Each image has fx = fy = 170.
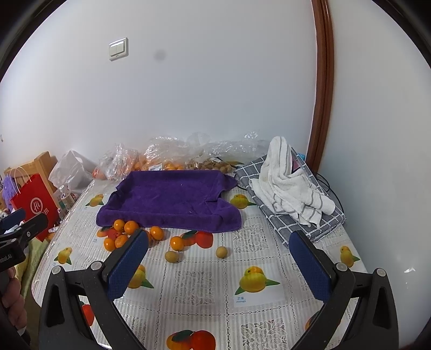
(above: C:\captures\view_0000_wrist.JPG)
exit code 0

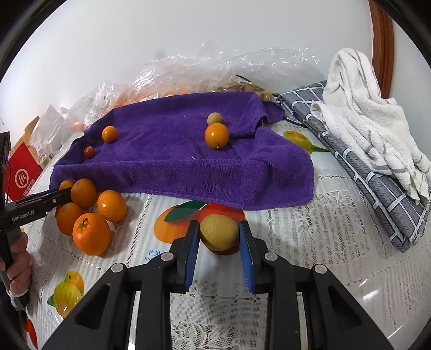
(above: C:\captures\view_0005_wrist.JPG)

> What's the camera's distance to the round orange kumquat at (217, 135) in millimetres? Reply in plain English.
Looking through the camera, the round orange kumquat at (217, 135) is about 189 millimetres away.
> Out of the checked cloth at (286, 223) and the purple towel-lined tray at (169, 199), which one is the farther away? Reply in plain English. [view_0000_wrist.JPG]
When the checked cloth at (286, 223) and the purple towel-lined tray at (169, 199) are compared by camera distance, the farther is the purple towel-lined tray.
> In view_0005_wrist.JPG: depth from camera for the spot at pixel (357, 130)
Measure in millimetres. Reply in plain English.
The estimated depth of the spot at pixel (357, 130) from the camera is 149 millimetres.
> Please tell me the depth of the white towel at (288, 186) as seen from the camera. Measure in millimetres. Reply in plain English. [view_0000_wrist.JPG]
The picture puts the white towel at (288, 186) at a depth of 390 millimetres.
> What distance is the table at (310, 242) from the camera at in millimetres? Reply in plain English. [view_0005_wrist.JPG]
From where the picture was taken, the table at (310, 242) is about 118 millimetres away.
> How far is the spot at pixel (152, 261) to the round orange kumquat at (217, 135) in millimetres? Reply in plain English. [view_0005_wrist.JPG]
A string stretched from the spot at pixel (152, 261) to the round orange kumquat at (217, 135) would measure 155 millimetres.
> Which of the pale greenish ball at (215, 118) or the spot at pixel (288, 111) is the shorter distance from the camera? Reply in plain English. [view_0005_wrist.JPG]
In the depth comparison of the pale greenish ball at (215, 118) and the spot at pixel (288, 111), the closer one is the pale greenish ball at (215, 118).
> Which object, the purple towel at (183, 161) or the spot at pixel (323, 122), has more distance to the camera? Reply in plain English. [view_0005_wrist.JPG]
Of the purple towel at (183, 161) and the spot at pixel (323, 122), the one with the larger depth is the spot at pixel (323, 122).
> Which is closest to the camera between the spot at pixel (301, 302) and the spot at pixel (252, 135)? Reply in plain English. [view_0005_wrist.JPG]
Comparing the spot at pixel (301, 302) with the spot at pixel (252, 135), the nearer to the camera is the spot at pixel (301, 302).
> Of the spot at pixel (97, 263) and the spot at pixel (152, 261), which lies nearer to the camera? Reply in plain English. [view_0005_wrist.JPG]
For the spot at pixel (97, 263) versus the spot at pixel (152, 261), closer to the camera is the spot at pixel (152, 261).
